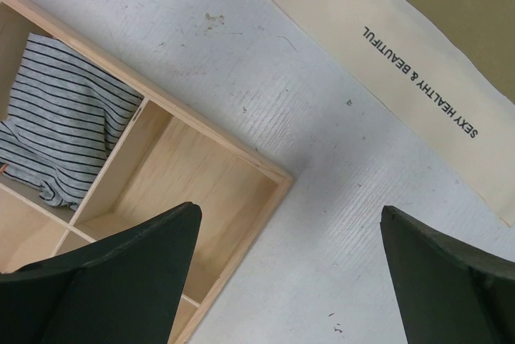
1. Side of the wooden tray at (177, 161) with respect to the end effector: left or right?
Left for the wooden tray.
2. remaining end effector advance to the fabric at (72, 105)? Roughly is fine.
About 86 millimeters along the axis.
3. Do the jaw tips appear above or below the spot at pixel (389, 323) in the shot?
The jaw tips appear above the spot at pixel (389, 323) in the shot.
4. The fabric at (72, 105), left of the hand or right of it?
Looks like left.
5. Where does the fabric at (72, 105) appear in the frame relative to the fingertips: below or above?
The fabric at (72, 105) appears above the fingertips in the frame.
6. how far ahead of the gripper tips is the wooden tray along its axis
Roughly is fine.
89 millimeters.
